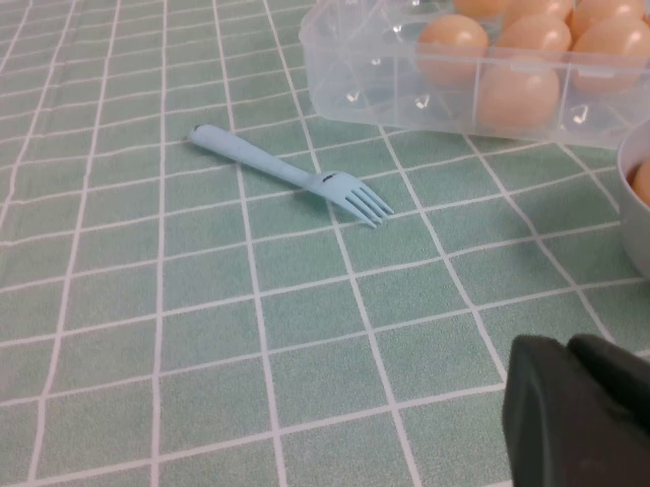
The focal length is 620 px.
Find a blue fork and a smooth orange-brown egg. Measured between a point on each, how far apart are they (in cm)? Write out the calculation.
Blue fork: at (341, 188), depth ≈ 33.1 cm
Smooth orange-brown egg: at (518, 98), depth ≈ 33.6 cm
Gap in the image plane ≈ 10.7 cm
Depth gap = 33.6 − 33.1 = 0.5 cm
Total distance = √(gap in the image plane² + depth gap²) = √(10.7² + 0.5²) = 10.7 cm
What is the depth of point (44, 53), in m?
0.534
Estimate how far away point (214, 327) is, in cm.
27.8
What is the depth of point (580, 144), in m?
0.354
